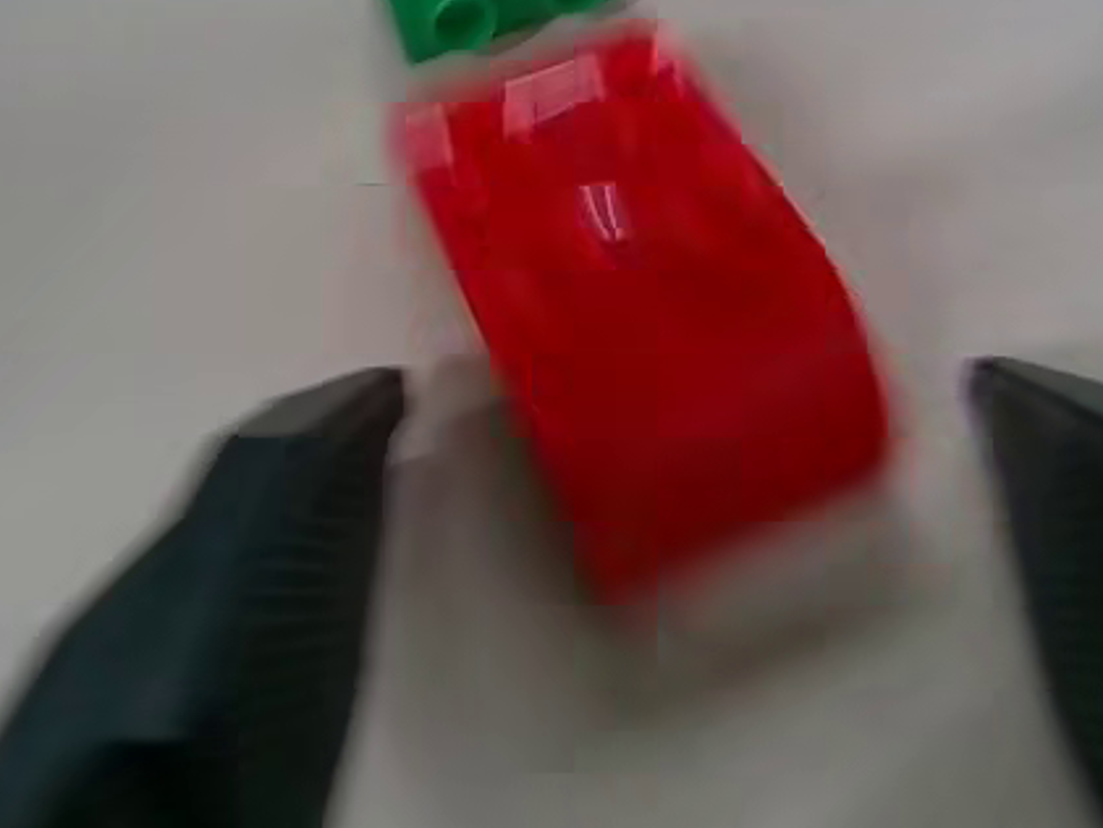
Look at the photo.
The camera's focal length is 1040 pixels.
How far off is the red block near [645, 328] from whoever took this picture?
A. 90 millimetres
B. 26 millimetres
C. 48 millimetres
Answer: A
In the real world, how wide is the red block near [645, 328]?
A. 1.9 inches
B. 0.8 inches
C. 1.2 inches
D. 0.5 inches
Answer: C
